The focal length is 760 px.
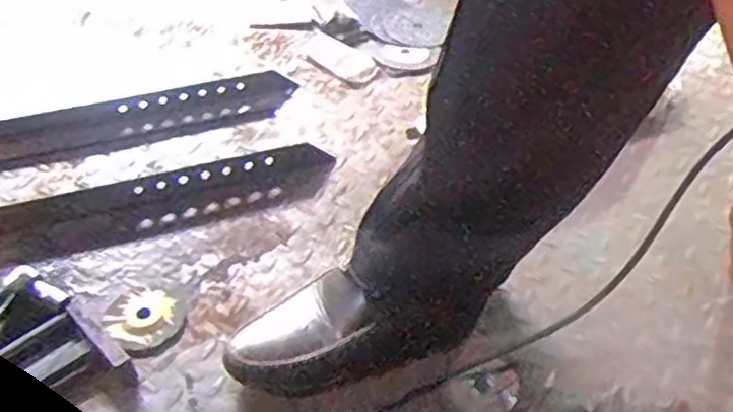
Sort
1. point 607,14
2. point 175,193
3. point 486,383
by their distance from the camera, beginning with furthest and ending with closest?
point 175,193 > point 486,383 > point 607,14

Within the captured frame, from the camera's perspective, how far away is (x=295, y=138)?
1011mm

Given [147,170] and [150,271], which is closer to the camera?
[150,271]

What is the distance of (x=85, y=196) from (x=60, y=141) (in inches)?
5.18

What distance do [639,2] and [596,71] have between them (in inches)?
2.18

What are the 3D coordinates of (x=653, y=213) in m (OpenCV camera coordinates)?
(0.351, 0.009, 0.932)

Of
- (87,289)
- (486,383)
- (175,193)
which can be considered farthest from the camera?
(175,193)

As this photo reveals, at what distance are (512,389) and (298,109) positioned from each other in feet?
1.645

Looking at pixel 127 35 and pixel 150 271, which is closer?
pixel 150 271

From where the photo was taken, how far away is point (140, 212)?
89.9 centimetres

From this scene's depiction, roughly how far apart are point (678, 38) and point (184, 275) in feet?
1.812

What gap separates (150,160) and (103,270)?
0.609 feet

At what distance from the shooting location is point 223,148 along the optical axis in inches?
39.13

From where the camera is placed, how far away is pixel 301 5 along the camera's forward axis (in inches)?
48.69

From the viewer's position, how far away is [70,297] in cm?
79.4

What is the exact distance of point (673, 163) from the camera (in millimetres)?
1023

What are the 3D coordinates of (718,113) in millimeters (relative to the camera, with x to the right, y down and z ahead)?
(480, -127, 1035)

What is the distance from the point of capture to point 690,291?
0.837 m

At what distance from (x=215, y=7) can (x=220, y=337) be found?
663 millimetres

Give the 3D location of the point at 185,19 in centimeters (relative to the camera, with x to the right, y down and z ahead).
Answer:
(-29.3, -30.1, 122.4)

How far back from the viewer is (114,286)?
82.2cm

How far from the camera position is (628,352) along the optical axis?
0.779 m

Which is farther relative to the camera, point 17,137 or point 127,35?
point 127,35
